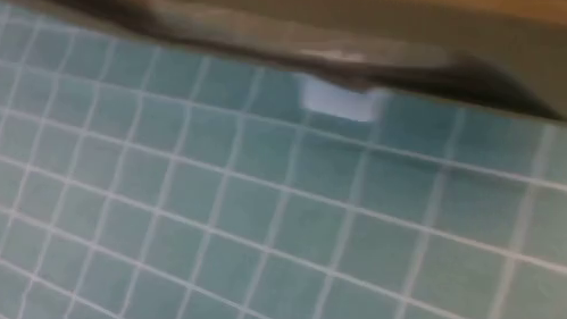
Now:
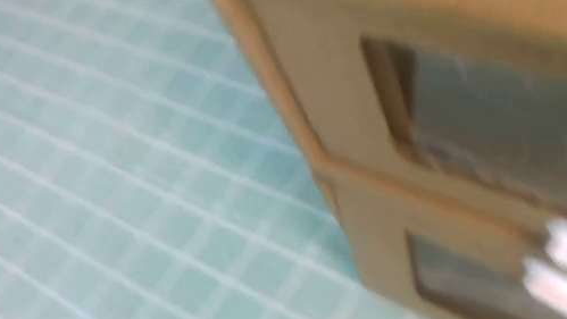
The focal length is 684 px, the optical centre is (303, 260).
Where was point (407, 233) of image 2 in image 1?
out of view
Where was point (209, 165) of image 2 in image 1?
out of view
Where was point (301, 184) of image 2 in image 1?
out of view
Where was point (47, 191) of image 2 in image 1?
out of view
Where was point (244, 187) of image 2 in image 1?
out of view
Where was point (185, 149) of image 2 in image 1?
out of view
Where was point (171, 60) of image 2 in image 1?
out of view
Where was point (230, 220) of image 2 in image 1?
out of view
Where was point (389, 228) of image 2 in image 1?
out of view
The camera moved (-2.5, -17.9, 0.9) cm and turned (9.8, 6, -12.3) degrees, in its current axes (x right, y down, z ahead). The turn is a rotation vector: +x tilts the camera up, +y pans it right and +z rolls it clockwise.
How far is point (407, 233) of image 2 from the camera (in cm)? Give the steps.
Same point in image 1: out of view, so can't triangulate
Estimated depth ≈ 33.1 cm
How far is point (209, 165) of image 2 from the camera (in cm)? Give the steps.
Same point in image 1: out of view, so can't triangulate
Estimated depth ≈ 58.8 cm
